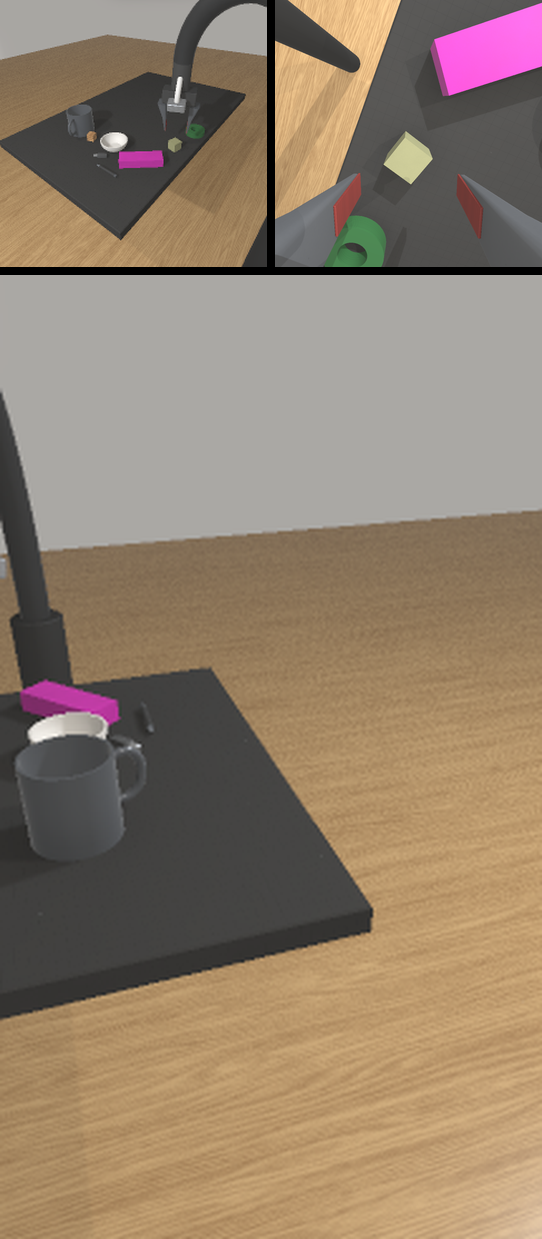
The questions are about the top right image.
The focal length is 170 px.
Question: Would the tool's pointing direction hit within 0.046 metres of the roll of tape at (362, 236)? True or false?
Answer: False.

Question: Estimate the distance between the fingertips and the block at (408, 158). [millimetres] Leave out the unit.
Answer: 39

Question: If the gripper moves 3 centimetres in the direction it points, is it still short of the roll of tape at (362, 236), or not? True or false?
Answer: True.

